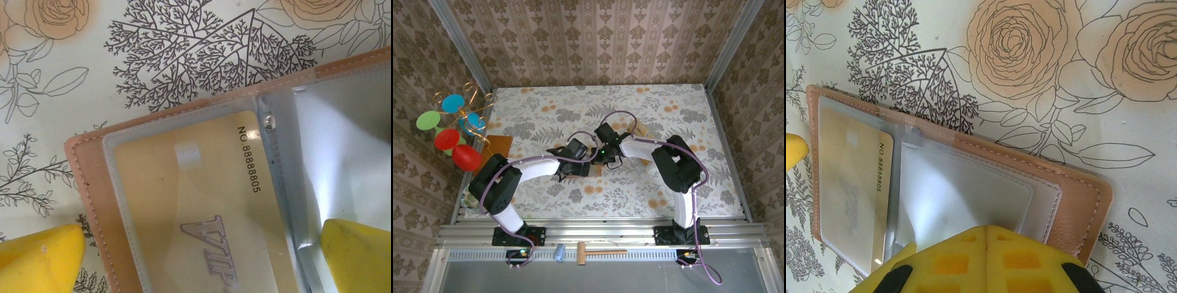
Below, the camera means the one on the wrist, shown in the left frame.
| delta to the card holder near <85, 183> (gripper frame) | 1.9 inches left, 0.6 inches up, 0.4 inches forward |
